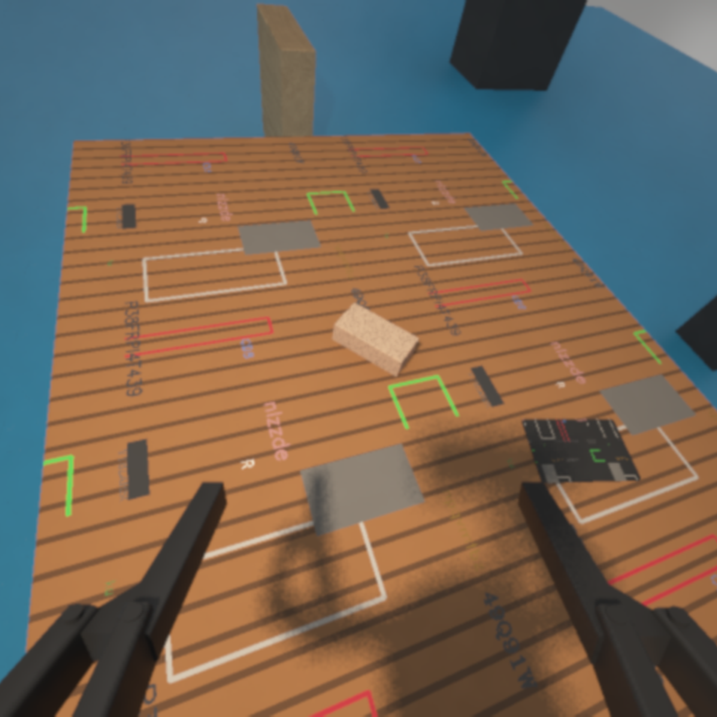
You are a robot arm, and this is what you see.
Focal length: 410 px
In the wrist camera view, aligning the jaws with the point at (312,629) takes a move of 1.3 in to the left and 5.2 in down.
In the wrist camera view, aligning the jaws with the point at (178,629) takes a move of 4.2 in to the left and 4.8 in down.
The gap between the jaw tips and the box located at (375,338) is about 8.0 in.
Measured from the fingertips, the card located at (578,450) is 9.8 in away.
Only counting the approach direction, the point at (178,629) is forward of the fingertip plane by 1.1 in.
